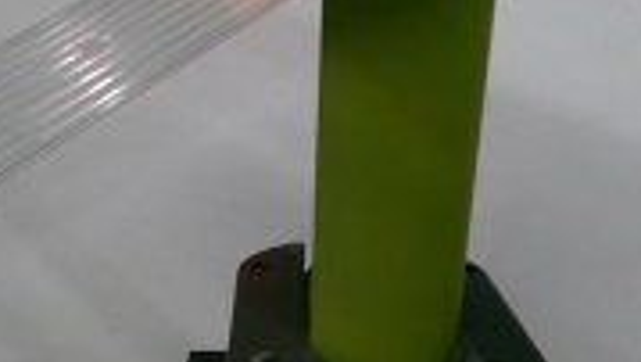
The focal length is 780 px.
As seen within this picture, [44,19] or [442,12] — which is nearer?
[442,12]

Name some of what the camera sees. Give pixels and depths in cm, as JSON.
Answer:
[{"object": "case", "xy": [392, 181], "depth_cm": 7.4}]

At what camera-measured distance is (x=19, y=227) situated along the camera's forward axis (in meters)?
0.271

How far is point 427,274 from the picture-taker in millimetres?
76

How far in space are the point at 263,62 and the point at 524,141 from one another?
0.378 feet

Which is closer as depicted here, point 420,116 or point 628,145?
point 420,116

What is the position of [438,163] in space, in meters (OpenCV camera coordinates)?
(0.011, -0.002, 0.074)

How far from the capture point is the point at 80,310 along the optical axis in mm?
237

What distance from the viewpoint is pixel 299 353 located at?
7.8 centimetres

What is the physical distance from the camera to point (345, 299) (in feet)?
0.253

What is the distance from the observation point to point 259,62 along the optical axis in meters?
0.325

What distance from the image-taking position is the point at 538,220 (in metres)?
0.237

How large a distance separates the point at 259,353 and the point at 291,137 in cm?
21.0

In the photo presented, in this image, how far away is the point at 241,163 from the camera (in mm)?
278

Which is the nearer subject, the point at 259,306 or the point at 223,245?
the point at 259,306

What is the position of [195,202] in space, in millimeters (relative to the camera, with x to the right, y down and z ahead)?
(-43, 8, 266)

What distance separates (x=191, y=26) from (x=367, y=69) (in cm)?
29.5

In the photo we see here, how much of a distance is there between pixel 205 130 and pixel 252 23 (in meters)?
0.075
